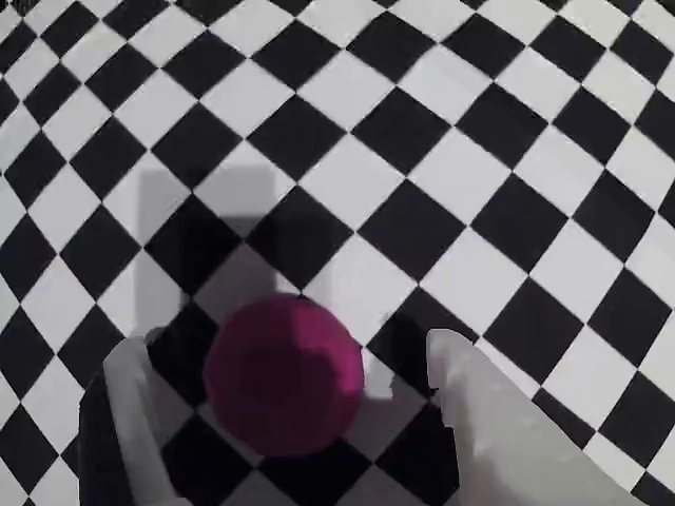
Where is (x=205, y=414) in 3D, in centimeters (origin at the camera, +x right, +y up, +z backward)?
(-4.3, -4.1, -13.1)

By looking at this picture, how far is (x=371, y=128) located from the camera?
155 millimetres

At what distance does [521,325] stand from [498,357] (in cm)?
1.0

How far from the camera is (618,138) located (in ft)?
0.51

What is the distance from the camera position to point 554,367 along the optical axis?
0.448 ft

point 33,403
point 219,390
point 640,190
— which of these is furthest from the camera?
point 640,190

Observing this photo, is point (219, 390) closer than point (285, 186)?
Yes

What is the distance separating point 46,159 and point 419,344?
125 mm

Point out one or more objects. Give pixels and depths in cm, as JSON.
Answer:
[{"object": "pink ball", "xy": [283, 374], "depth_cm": 10.6}]

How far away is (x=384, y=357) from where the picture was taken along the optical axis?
13.7 cm

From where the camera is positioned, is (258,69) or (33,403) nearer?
(33,403)

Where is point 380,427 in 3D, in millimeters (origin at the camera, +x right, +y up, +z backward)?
(0, -42, -132)

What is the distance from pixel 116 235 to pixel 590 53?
0.15 meters

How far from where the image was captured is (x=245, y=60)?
161 mm

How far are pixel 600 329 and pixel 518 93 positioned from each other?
7.1cm

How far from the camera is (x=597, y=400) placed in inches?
5.28

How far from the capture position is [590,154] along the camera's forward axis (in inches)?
6.06

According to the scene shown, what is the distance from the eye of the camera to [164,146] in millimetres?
152
